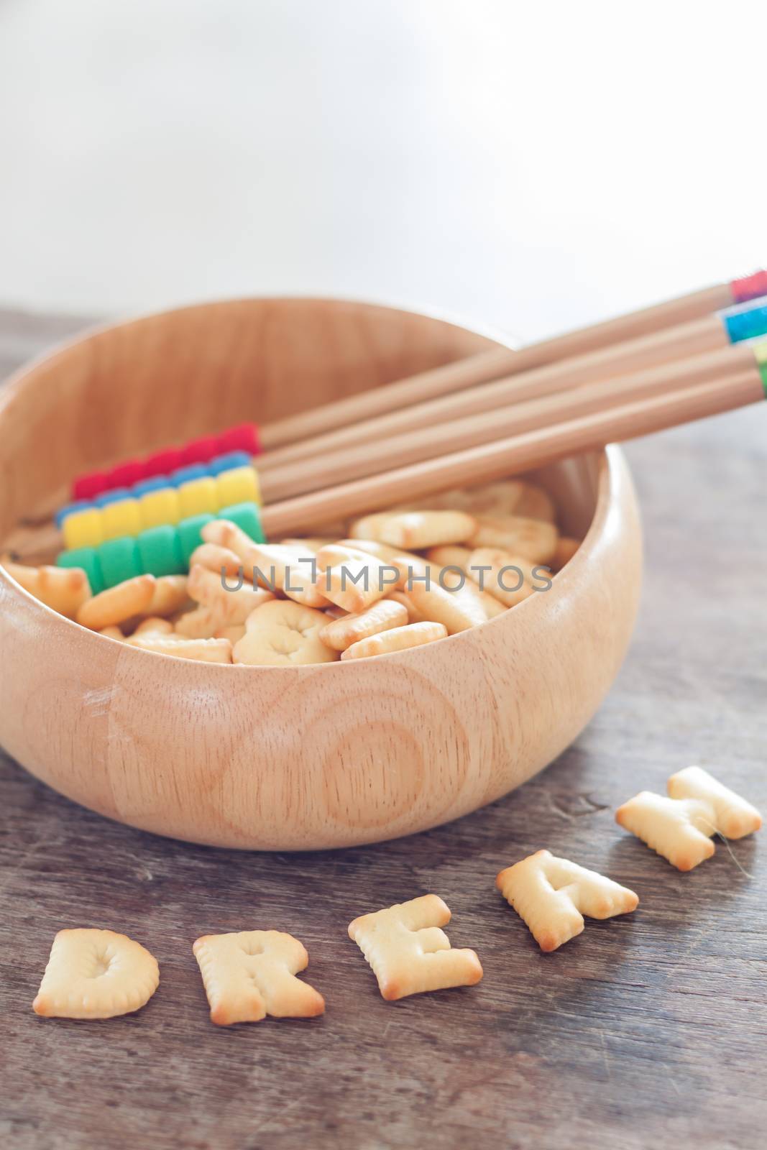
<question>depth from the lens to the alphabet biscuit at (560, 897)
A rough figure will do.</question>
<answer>about 36cm</answer>
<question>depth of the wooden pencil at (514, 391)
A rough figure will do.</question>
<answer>about 42cm</answer>
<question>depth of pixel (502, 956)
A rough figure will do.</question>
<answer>about 35cm</answer>
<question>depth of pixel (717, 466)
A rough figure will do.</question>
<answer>about 50cm</answer>
